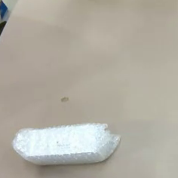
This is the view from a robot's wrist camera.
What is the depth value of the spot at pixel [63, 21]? 665 mm, roughly.
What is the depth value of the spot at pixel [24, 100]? 598 mm, roughly.
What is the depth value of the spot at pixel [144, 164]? 477 mm, roughly.
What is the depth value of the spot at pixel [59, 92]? 584 mm, roughly.
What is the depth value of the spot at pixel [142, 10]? 622 mm, roughly.
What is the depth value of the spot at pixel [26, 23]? 697 mm, roughly.
